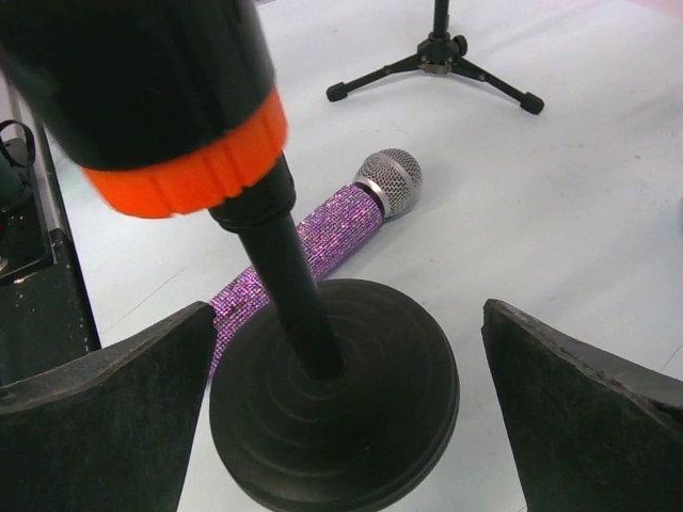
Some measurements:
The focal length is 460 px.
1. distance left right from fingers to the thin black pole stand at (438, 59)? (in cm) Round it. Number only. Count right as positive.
9
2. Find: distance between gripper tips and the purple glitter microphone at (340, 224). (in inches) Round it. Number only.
7
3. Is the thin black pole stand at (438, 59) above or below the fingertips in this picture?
above
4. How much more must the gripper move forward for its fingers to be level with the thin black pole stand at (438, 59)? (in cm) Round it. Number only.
39
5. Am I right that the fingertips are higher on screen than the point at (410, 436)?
yes
